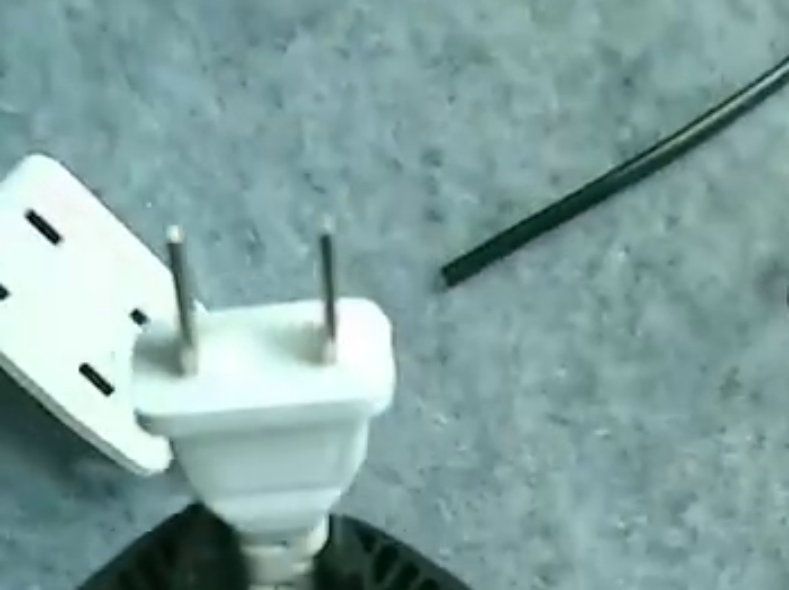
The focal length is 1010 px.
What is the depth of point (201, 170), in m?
0.182
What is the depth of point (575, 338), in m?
0.192
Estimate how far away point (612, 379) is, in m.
0.193
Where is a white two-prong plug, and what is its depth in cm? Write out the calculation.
Location: (264, 397)
Edges: (135, 375), (365, 445)
Apparent size = sqrt((365 - 135)^2 + (445 - 375)^2) = 240 px
Real size ≈ 2.4 cm
Depth = focal length * real size / apparent size = 1010 * 2.4 / 240 = 10.1 cm
